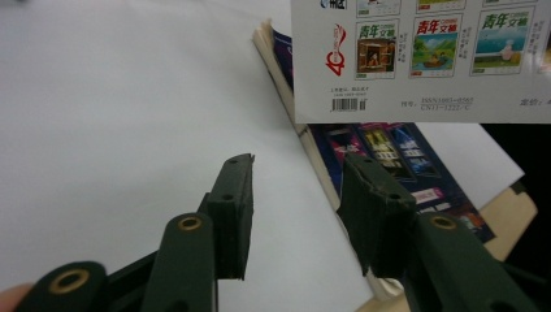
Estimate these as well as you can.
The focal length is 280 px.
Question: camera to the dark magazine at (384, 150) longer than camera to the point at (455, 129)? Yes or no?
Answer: no

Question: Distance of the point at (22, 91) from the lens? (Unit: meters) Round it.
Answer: Close to 0.15 meters.

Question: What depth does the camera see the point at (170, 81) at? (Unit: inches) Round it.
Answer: Its depth is about 8 inches.

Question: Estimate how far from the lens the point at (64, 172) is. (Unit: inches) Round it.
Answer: 5 inches or so.

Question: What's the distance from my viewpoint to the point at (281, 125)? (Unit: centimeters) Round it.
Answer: Its depth is about 24 centimeters.

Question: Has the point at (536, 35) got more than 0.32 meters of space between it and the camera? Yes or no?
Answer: no

